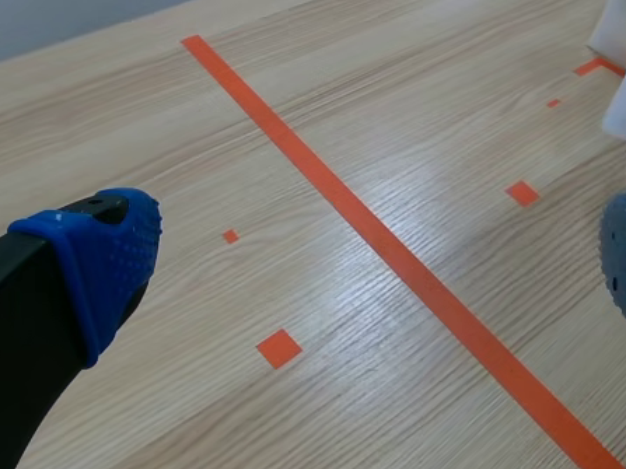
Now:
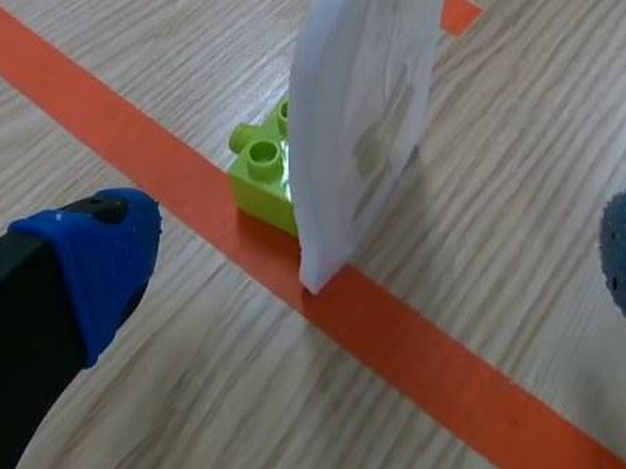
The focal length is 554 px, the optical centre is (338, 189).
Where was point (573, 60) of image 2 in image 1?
[580, 230]
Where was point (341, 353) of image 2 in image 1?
[445, 327]
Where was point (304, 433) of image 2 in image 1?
[425, 352]
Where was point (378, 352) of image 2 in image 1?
[461, 331]
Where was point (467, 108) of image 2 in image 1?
[521, 241]
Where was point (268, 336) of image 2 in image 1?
[416, 314]
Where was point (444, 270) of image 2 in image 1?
[495, 307]
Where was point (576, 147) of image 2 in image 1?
[570, 270]
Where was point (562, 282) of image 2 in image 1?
[547, 324]
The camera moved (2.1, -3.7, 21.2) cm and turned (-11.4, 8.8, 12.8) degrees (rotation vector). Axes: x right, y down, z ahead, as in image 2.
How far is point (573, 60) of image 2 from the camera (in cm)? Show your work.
Same point in image 1: (580, 230)
Lens distortion: small
With the camera's turn undone = (580, 230) rotated by (11.4, -8.8, -12.8) degrees = (478, 77)
Disparity in x = 478 - 573 = -95 px
Pixels from centre = 478 - 338 = 140 px
Depth = (focal length * move right - pixels from centre * move ahead) / disparity = (554 * 2.1 - 140 * 21.2) / (-95) = (1163.4 - 2968) / (-95) = -1804.6 / (-95) = 19.0 cm
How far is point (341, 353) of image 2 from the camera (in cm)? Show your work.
Same point in image 1: (445, 327)
Lens distortion: small
With the camera's turn undone = (445, 327) rotated by (11.4, -8.8, -12.8) degrees = (372, 197)
Disparity in y = 197 - 353 = -156 px
Pixels from centre = 197 - 189 = 8 px
Depth = (focal length * move down - pixels from centre * move ahead) / disparity = (554 * (-3.7) - 8 * 21.2) / (-156) = (-2049.8 - 169.6) / (-156) = -2219.4 / (-156) = 14.2 cm
